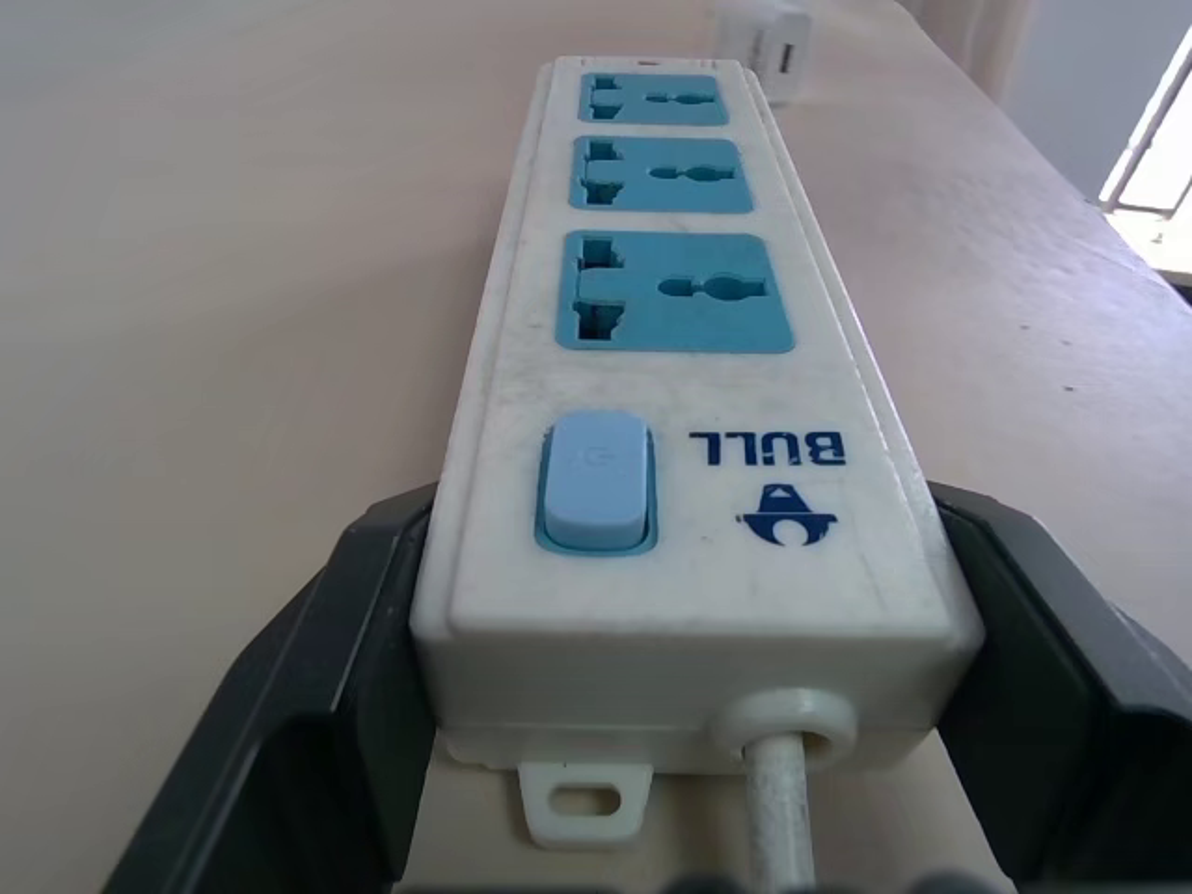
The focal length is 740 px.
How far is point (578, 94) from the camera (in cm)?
17.2
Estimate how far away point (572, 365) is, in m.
0.10
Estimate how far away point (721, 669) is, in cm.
7.4
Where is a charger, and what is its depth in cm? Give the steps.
Location: (768, 40)
Edge pixels: (714, 53), (807, 53)
Size in the image = 807 - 714 = 93 px
True size ≈ 3.8 cm
Depth = focal length * true size / size in the image = 740 * 3.8 / 93 = 30.2 cm
